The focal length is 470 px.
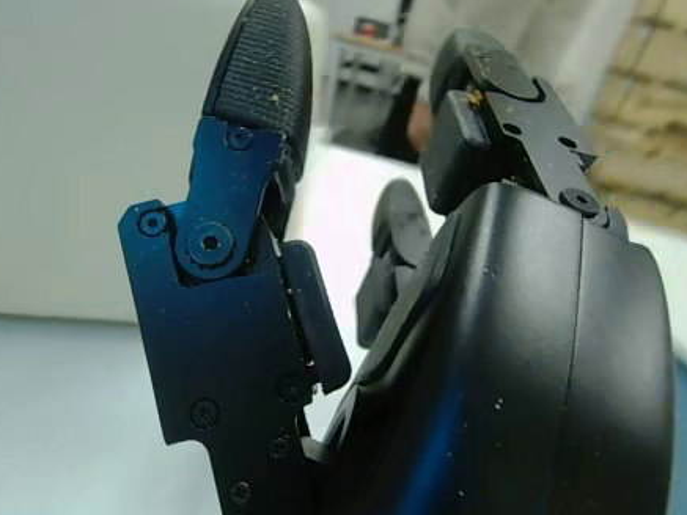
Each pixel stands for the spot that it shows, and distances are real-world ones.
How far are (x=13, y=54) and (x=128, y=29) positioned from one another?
0.045m

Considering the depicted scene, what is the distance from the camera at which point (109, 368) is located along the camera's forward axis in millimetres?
229

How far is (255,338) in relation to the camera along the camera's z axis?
2.68 inches

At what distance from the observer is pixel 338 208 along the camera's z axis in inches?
17.60

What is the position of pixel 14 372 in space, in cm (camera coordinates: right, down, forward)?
(-15.6, 5.5, 21.7)

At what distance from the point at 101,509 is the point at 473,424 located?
0.176 metres

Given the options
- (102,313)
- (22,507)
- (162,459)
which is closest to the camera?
(22,507)

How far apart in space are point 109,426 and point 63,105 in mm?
136

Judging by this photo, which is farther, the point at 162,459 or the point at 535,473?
the point at 162,459

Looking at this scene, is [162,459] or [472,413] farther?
[162,459]

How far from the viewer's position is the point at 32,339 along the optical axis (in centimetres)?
23.7

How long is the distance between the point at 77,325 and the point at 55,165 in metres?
0.091

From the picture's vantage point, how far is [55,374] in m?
0.221

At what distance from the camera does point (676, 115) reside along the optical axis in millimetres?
2059

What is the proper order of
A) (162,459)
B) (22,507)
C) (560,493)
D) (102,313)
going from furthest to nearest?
(102,313) > (162,459) > (22,507) > (560,493)

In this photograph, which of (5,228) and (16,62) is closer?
(16,62)

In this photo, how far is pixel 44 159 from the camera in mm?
202

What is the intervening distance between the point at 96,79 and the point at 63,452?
0.152 meters

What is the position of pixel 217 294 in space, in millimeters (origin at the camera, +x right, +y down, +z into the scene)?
(-18, 5, 69)

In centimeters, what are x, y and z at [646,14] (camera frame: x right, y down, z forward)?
(124.5, -99.4, 201.4)

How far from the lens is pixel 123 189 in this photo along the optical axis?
212 millimetres

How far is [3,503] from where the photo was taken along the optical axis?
0.166 m

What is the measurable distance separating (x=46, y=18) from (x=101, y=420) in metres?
0.162
